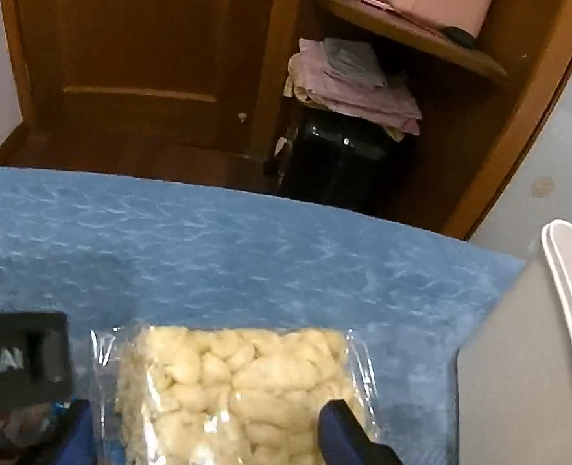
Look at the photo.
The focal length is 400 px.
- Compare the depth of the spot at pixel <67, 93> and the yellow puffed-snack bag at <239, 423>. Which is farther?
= spot at pixel <67, 93>
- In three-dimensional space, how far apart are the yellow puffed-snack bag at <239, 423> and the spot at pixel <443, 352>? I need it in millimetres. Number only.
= 129
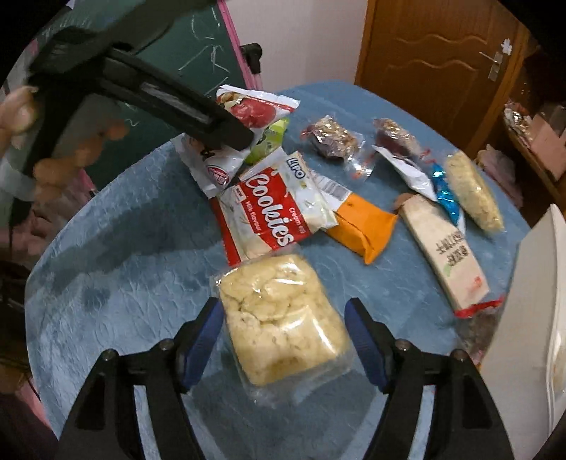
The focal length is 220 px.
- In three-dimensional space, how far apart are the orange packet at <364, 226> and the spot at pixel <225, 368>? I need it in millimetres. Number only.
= 138
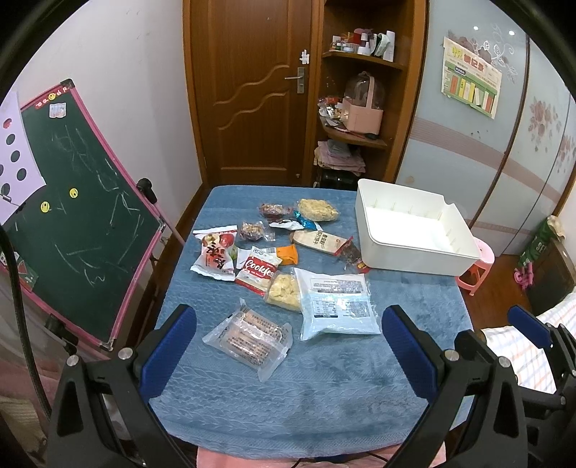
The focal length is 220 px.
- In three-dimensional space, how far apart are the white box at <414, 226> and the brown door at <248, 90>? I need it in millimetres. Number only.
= 1413
